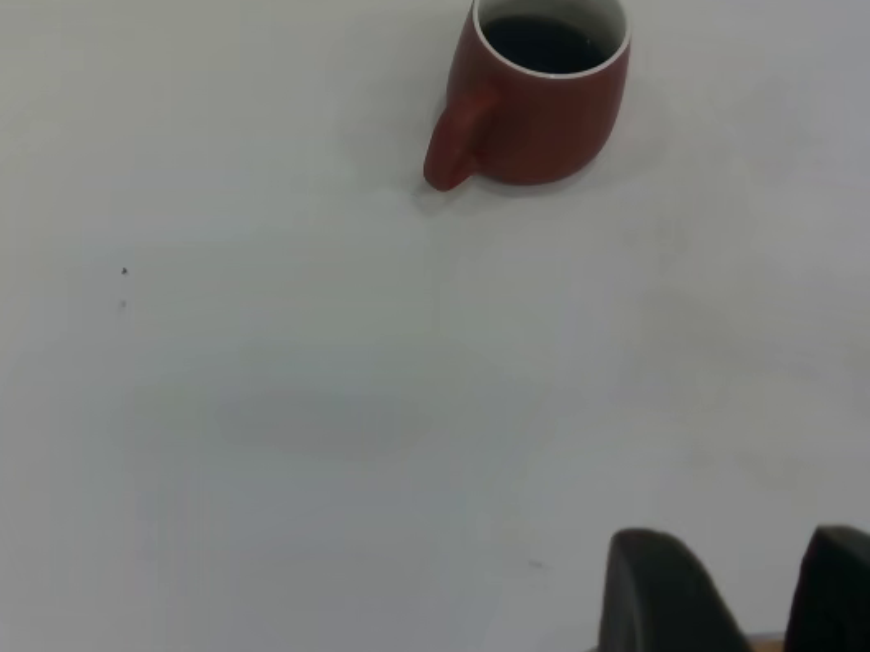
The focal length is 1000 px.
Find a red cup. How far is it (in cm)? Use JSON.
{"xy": [517, 125], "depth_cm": 52.2}
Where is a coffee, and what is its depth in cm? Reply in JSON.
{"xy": [550, 46], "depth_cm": 55.4}
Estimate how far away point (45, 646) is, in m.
0.466
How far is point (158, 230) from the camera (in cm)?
56.2
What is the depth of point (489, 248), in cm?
55.5
